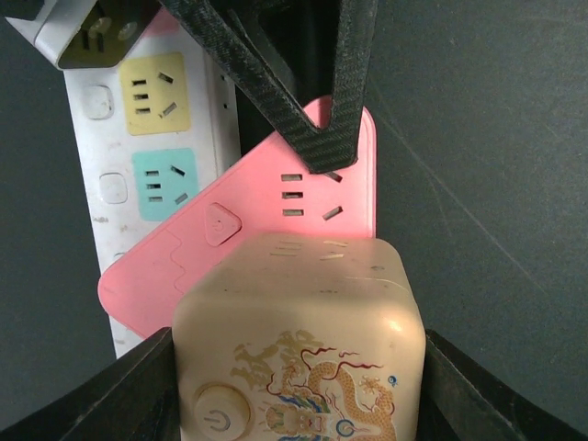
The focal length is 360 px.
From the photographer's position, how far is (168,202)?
0.174 meters

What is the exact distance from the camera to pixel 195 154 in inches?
6.49

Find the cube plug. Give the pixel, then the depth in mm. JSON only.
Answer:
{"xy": [296, 294], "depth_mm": 77}

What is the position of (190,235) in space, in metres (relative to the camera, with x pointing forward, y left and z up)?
(0.139, 0.040, -0.005)

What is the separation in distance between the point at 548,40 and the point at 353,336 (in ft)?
0.503

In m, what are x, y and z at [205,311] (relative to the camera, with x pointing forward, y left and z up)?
(0.077, 0.019, -0.019)

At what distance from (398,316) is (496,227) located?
0.122m

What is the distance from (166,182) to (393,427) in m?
0.141

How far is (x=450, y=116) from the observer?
0.162m

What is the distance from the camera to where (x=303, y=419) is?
76mm

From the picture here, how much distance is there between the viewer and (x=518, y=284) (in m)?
0.171

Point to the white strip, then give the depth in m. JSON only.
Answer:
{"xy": [87, 184], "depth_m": 0.186}

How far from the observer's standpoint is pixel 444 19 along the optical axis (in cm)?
15.4

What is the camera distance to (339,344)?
73 millimetres

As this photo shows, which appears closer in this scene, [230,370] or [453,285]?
[230,370]

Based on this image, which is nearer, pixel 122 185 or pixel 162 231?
pixel 162 231

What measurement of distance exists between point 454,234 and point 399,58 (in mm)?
86

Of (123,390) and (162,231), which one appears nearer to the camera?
(123,390)

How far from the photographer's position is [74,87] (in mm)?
173
